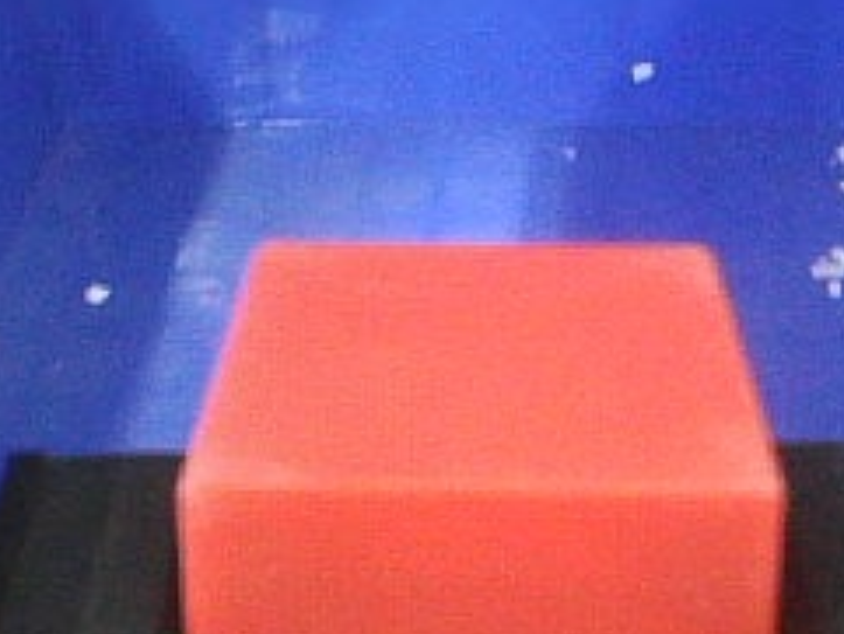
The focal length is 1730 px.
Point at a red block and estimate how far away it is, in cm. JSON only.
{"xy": [481, 572], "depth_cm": 10.1}
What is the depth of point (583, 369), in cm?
11.2
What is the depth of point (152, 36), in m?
0.642
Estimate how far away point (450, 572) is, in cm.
10.1
